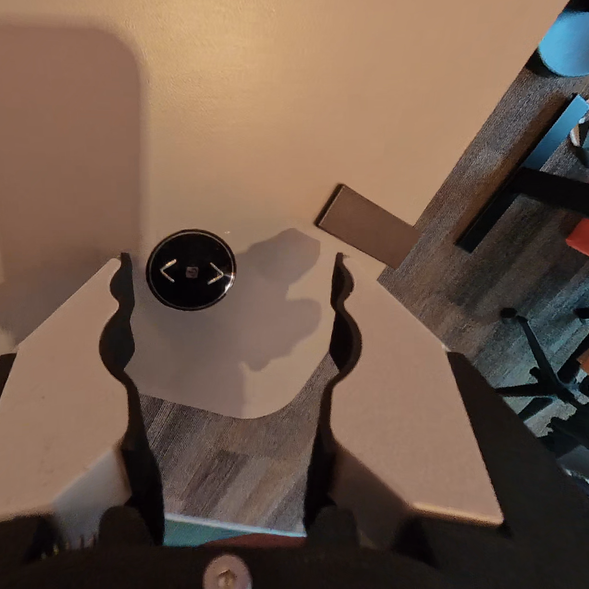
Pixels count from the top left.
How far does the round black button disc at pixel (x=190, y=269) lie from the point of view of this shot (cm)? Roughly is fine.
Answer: 16
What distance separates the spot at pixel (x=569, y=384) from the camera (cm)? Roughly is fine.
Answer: 186
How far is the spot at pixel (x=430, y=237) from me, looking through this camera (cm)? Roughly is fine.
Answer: 156
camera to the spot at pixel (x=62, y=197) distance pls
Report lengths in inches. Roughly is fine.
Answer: 5
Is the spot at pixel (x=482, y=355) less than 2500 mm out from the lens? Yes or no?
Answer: yes
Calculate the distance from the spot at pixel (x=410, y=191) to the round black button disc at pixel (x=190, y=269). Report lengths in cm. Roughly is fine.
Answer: 9
